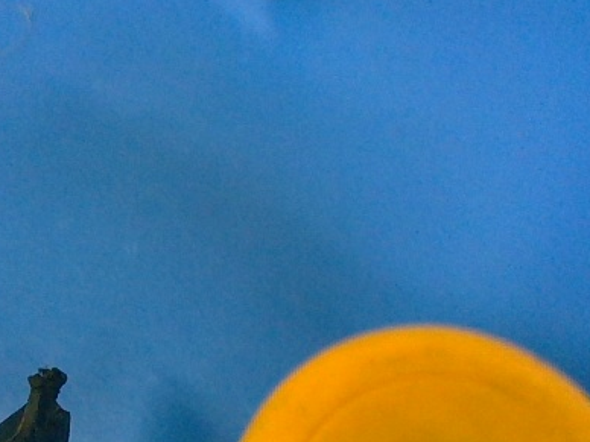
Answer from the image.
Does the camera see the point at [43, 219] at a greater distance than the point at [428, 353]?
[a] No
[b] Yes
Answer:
[b] Yes
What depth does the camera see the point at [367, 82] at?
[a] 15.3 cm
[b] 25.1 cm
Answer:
[a] 15.3 cm
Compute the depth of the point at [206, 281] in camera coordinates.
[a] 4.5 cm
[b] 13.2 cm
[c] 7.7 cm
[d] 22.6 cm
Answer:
[b] 13.2 cm
